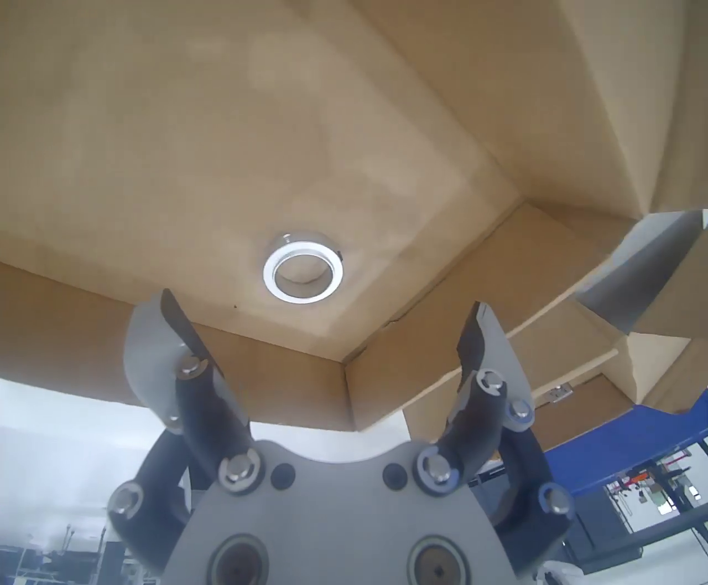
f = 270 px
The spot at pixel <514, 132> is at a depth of 11.9 cm.
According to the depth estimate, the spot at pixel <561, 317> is 23.2 cm from the camera.
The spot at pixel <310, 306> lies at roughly 20.3 cm from the camera.
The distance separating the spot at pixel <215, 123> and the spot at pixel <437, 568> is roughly 16.6 cm.
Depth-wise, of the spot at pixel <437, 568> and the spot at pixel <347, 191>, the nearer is the spot at pixel <437, 568>.
